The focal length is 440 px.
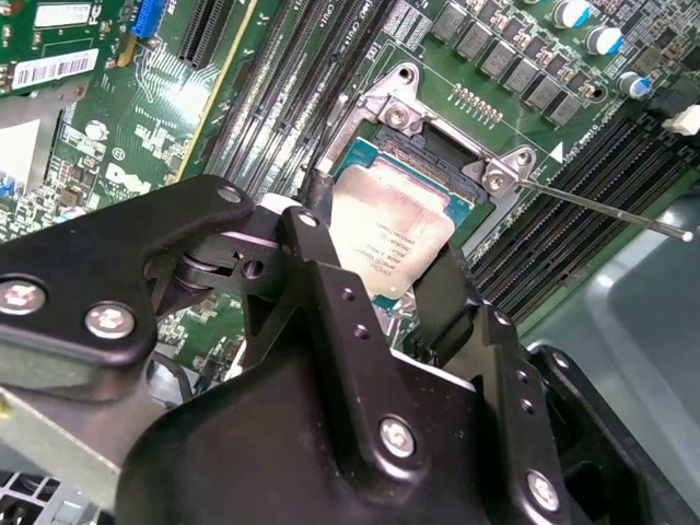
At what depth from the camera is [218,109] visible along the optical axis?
0.15 metres

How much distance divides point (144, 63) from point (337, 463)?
16.0cm

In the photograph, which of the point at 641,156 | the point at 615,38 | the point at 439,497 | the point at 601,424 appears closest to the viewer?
the point at 439,497

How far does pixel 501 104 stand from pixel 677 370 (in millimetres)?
111

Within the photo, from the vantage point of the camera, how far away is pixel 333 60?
0.509 feet

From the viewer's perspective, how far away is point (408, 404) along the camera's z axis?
0.232 feet

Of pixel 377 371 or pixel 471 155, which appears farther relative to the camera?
pixel 471 155

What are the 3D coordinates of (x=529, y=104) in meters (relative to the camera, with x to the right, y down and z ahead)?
(0.067, -0.057, 0.159)

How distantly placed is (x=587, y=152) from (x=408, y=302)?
0.10 metres

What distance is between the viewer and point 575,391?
10.7 cm

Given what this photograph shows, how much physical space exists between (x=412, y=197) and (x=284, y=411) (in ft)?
0.32

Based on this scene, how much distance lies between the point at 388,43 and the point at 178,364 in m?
0.20

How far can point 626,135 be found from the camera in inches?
6.36

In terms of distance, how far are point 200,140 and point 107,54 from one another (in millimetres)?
39

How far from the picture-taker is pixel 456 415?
0.09 meters

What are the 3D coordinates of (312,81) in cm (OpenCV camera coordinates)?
(-1.3, -6.5, 15.9)

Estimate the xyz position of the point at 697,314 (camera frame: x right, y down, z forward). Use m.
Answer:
(0.122, 0.019, 0.150)

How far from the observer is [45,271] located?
6.4 cm

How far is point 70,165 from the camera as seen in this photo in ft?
0.60

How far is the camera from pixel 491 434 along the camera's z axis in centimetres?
7.9

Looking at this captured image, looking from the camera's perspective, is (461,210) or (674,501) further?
(461,210)

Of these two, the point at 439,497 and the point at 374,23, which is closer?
the point at 439,497

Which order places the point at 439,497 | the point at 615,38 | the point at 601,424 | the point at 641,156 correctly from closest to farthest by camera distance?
the point at 439,497 → the point at 601,424 → the point at 615,38 → the point at 641,156
